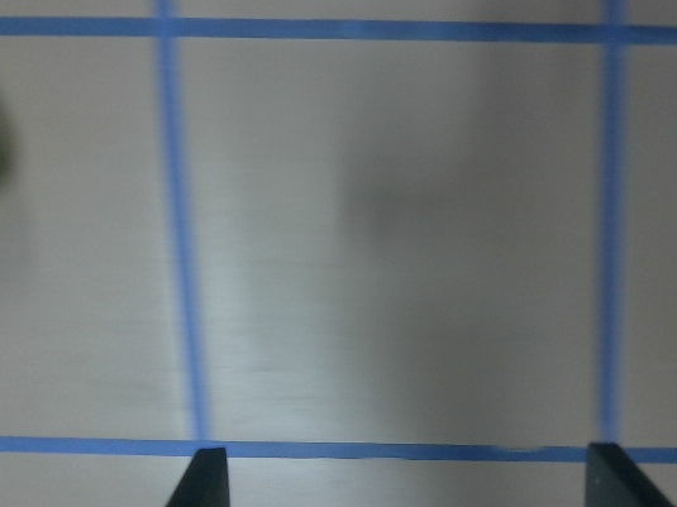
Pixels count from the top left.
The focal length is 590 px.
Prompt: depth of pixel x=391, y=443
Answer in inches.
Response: Estimated at 13.8 in.

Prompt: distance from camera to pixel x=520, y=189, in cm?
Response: 32.3 cm.

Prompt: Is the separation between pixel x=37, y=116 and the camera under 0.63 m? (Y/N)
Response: Y.

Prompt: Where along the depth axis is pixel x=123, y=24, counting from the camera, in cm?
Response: The depth is 31.6 cm.

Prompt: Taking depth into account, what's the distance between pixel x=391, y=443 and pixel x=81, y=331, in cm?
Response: Somewhere around 19.3 cm.

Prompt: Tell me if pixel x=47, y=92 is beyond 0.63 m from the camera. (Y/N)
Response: N.

